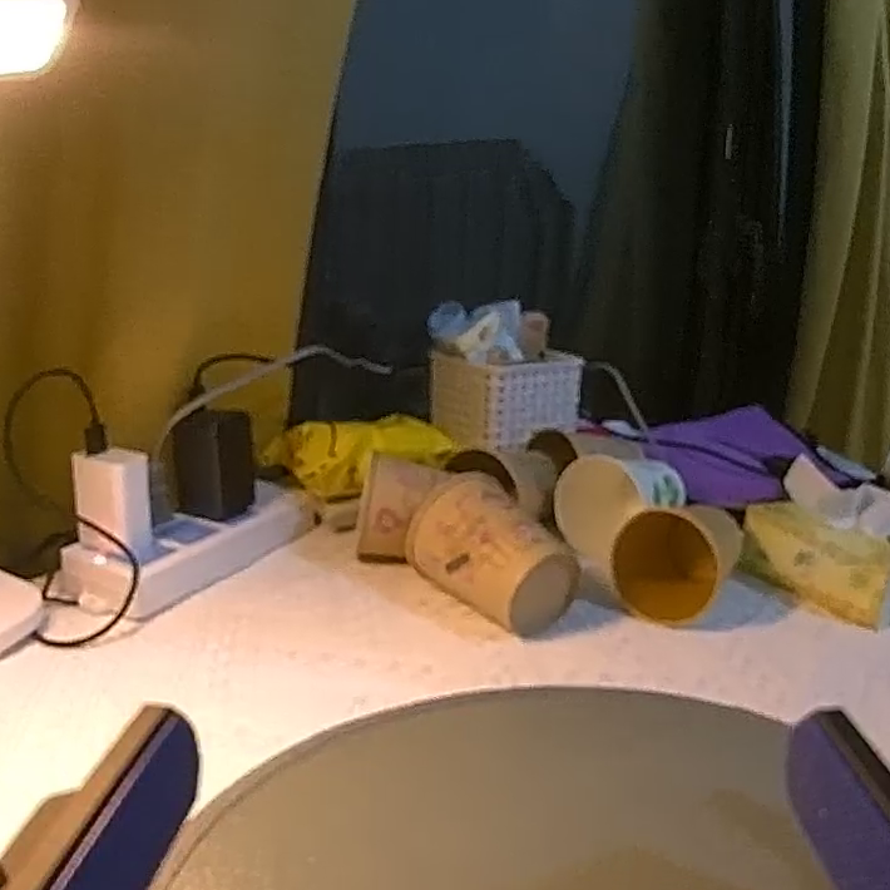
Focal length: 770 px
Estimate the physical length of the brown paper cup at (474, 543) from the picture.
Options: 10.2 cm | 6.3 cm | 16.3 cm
10.2 cm

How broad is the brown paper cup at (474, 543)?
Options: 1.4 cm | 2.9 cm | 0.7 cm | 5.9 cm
5.9 cm

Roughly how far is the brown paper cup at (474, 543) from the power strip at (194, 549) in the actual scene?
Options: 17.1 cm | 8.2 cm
17.1 cm

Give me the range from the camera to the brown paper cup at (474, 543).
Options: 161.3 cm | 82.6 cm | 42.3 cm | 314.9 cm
42.3 cm

